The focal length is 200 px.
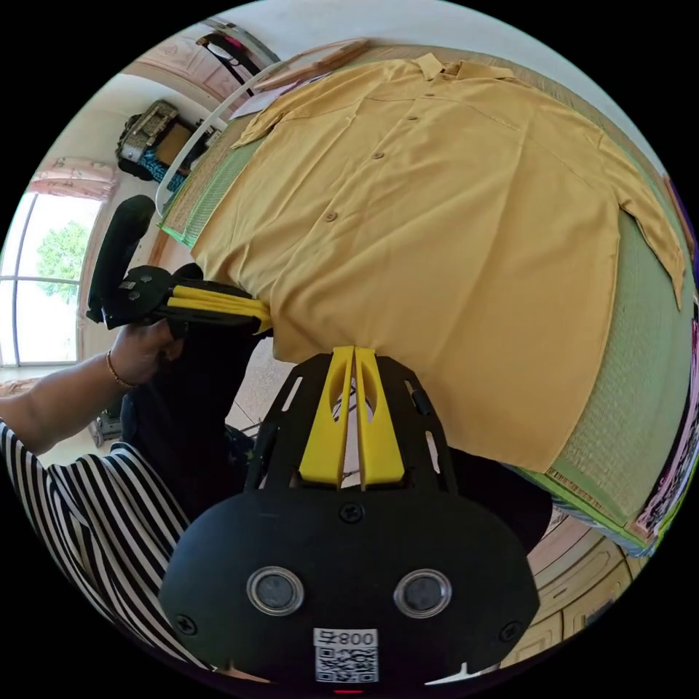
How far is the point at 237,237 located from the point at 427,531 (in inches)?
14.68

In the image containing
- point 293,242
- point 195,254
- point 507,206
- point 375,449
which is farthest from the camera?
point 195,254

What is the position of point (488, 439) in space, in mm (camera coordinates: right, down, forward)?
(126, 77, 153)

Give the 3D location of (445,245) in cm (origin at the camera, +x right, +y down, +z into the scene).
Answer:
(8.8, -10.2, 16.3)

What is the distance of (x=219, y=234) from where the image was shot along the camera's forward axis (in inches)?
11.02

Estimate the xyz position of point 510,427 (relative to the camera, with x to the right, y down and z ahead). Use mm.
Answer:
(144, 66, 145)

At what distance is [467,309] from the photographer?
158 mm

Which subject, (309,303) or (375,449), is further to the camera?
(309,303)

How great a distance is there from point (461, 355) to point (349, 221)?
0.178 m

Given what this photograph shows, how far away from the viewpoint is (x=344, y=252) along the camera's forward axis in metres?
0.197

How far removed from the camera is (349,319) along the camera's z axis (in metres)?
0.195

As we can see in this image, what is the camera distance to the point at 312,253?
20.8 cm

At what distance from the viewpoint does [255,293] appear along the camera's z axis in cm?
24.2

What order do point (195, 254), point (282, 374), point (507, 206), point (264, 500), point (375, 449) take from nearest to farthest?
point (264, 500), point (375, 449), point (507, 206), point (195, 254), point (282, 374)

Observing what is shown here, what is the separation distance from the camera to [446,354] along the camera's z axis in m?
0.165

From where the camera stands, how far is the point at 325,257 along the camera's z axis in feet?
0.666

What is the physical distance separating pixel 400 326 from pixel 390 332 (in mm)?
10

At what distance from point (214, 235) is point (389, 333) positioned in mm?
360

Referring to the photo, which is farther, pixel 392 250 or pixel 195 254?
pixel 195 254

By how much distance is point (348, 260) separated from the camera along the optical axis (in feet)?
0.641

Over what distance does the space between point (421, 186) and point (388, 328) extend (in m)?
0.164

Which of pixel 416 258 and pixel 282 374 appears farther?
pixel 282 374

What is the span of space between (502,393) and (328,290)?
0.193m
